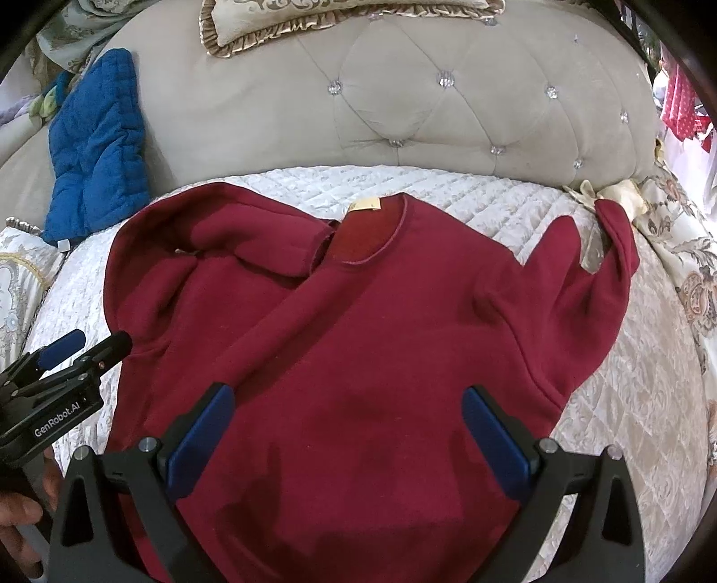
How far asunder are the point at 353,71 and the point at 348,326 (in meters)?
0.351

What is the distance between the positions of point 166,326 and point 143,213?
0.112m

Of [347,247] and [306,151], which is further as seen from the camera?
[306,151]

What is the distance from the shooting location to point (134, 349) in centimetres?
18.3

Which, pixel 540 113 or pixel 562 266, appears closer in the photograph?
pixel 562 266

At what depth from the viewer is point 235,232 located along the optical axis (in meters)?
0.239

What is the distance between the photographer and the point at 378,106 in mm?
307

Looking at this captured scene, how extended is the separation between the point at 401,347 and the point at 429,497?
9.1 cm

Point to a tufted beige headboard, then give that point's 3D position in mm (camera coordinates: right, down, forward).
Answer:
(448, 98), at (136, -277, 271)

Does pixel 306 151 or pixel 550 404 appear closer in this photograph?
pixel 550 404

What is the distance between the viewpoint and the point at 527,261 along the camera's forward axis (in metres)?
0.158

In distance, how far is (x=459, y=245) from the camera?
0.708 feet

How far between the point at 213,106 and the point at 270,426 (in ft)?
1.666

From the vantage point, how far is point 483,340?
143mm

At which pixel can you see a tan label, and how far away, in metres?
[365, 204], 0.237 metres

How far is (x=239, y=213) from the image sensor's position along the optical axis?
249 millimetres

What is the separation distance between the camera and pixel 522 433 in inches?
2.69

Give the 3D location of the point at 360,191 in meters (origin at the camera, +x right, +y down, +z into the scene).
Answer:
(0.017, -0.143, 0.321)

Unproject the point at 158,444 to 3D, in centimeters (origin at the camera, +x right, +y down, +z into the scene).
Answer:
(-5.8, 4.3, 6.2)

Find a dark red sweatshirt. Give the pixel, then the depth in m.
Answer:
[358, 358], 0.168 m
